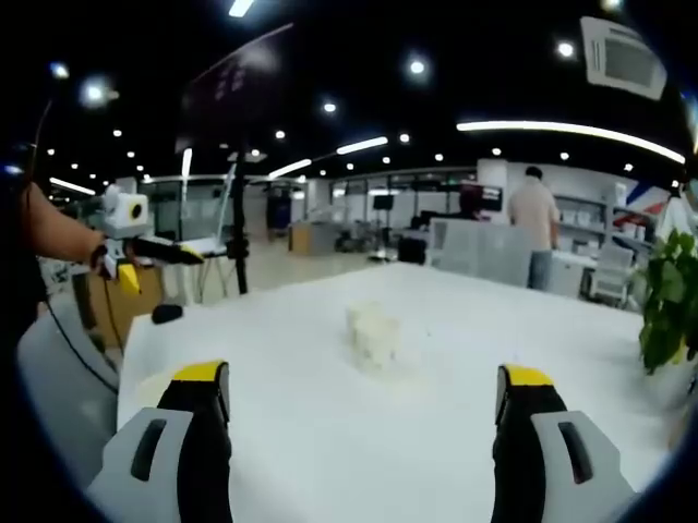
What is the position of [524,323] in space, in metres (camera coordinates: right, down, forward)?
(0.439, 0.156, 0.492)

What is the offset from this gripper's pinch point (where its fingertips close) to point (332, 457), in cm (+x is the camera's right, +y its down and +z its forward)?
(-4.1, 14.9, 5.4)

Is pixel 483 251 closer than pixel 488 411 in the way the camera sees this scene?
No

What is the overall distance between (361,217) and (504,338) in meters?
5.767

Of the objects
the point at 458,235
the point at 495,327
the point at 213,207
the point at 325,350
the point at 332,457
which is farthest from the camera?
the point at 213,207

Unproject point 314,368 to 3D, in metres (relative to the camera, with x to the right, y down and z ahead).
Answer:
(-0.073, 0.169, 0.344)

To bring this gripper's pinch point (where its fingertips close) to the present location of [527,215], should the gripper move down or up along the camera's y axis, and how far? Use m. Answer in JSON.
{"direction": "up", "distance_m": 0.498}

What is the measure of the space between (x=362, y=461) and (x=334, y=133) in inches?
195.57

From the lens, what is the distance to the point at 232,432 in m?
0.189

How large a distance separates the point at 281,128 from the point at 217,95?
3978mm

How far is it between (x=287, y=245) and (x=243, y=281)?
5557mm

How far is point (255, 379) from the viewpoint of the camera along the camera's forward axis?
297mm

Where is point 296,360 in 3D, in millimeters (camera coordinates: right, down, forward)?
(-109, 164, 362)

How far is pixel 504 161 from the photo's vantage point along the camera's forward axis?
13.030 ft

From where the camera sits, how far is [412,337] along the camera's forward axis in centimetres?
45.9

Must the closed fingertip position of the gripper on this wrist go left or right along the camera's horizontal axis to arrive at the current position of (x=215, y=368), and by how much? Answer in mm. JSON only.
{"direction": "left", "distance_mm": 85}

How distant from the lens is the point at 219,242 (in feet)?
1.923

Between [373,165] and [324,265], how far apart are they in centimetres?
303.9

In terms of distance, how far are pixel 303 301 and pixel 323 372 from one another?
0.325 meters

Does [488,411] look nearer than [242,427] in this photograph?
No

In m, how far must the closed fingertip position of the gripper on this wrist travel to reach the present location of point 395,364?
0.267

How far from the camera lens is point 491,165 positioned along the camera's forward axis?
4.169m

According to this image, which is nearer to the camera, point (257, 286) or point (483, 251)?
point (483, 251)

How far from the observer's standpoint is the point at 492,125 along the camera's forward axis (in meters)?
2.562

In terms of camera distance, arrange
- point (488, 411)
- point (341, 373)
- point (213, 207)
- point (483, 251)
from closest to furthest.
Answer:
1. point (488, 411)
2. point (341, 373)
3. point (483, 251)
4. point (213, 207)

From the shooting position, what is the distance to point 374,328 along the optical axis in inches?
13.16

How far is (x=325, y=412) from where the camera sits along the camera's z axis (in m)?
0.251
